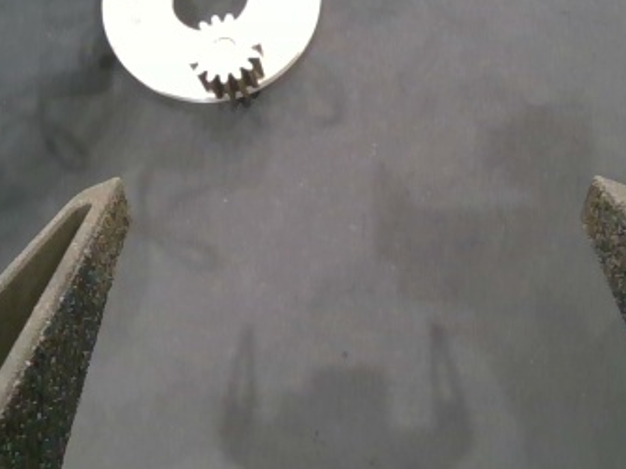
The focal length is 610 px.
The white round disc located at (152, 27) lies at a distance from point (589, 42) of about 26.1 cm.
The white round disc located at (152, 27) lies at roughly 36.6 cm from the camera.
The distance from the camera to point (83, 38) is 38.0 cm.
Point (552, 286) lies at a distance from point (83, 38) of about 31.9 cm.
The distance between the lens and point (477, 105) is 35.3 cm.
